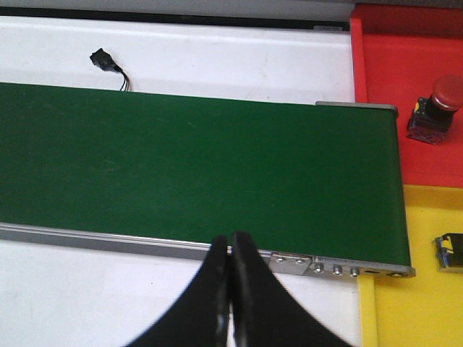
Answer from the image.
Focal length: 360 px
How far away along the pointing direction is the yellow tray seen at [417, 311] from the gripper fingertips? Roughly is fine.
roughly 6 inches
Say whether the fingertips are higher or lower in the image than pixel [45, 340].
higher
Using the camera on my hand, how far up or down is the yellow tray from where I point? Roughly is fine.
down by 7 inches
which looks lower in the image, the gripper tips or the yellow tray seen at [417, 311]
the yellow tray seen at [417, 311]
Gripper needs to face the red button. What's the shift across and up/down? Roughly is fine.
right by 8 inches, then up by 1 inch
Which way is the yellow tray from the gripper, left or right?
right
